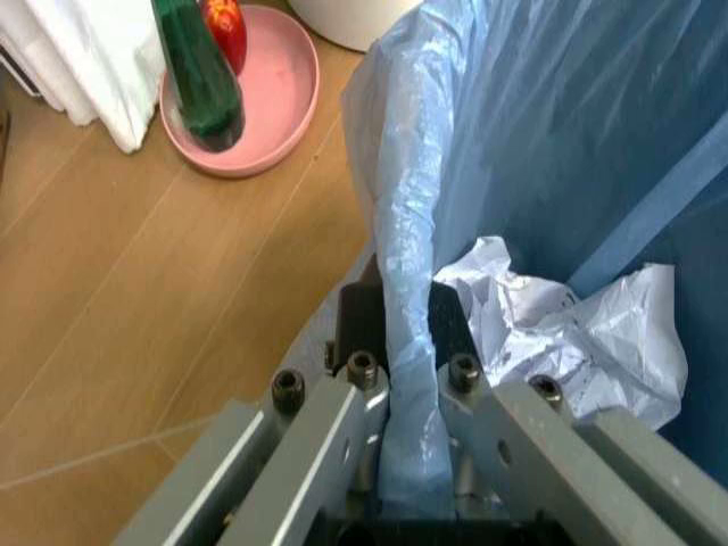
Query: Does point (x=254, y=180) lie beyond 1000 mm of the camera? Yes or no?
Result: No
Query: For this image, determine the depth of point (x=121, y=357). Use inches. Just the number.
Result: 16.0
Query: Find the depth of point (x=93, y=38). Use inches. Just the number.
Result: 15.4
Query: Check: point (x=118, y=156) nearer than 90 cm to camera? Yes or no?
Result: Yes
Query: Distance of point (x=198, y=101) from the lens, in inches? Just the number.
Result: 17.0
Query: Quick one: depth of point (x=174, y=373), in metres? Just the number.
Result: 0.402
